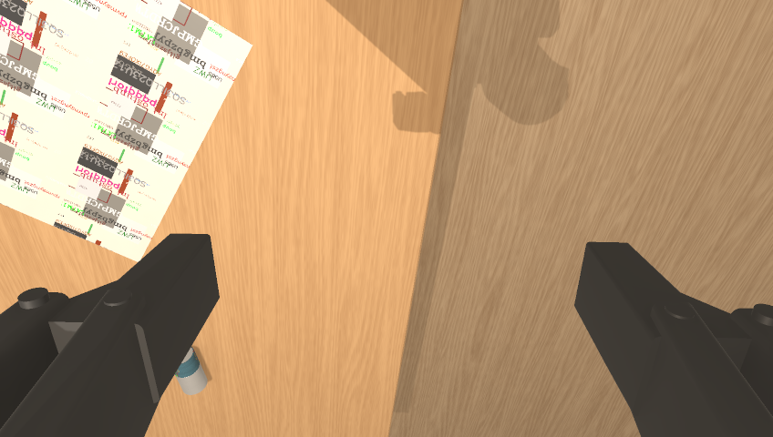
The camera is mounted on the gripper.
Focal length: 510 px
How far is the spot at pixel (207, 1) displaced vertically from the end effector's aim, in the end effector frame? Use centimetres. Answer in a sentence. Viewed through the wrist-mounted camera, the spot at pixel (207, 1) is displaced vertically from the gripper's boresight by 4.8 cm up.
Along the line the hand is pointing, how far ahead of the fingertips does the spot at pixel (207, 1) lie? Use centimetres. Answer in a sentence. Only counting the approach direction, the spot at pixel (207, 1) is forward of the fingertip plane by 35.1 cm.
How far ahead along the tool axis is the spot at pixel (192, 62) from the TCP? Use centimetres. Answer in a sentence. To be level with the spot at pixel (192, 62), the gripper must still advance 35.9 cm.
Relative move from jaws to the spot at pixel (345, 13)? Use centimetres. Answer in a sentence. Your fingertips get to the spot at pixel (345, 13) if you move the hand 4.7 cm to the left, 3.8 cm up and 35.8 cm forward.
